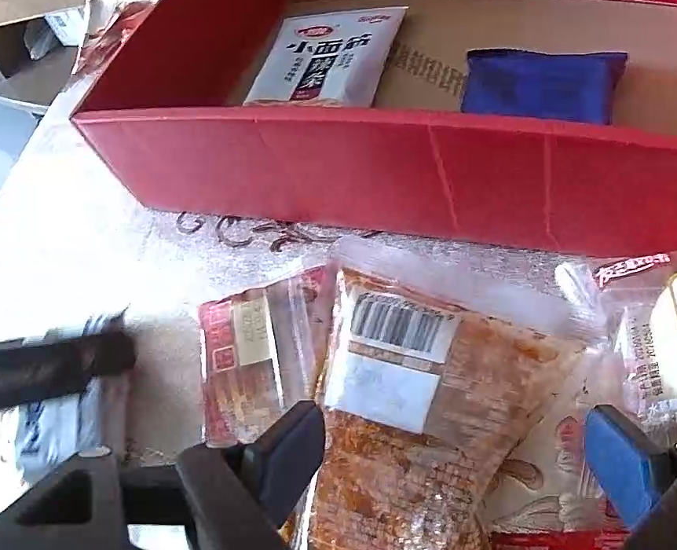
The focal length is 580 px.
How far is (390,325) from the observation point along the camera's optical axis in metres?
0.171

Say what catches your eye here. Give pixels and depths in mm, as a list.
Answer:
- spicy strip pack (417, 409): 159 mm

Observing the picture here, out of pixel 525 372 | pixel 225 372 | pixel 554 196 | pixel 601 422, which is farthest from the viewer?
pixel 225 372

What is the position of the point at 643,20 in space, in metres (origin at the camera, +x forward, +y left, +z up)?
(0.257, -0.155, 0.137)

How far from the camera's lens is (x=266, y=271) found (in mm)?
248

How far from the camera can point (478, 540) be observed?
15.1cm

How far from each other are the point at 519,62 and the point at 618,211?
0.350 feet

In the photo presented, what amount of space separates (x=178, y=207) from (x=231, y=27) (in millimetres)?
117

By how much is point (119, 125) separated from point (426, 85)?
5.76 inches

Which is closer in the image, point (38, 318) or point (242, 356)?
point (242, 356)

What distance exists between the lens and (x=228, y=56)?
31.8 centimetres

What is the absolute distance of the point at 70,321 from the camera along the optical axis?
270 mm

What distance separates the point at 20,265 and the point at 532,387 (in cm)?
28.5

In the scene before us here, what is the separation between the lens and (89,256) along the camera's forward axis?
288 millimetres

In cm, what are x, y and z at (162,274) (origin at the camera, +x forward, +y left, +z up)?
(26.5, 8.2, 0.0)

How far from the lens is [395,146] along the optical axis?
185 millimetres

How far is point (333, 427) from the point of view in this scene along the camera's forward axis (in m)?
0.167

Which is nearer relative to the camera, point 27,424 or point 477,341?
point 477,341
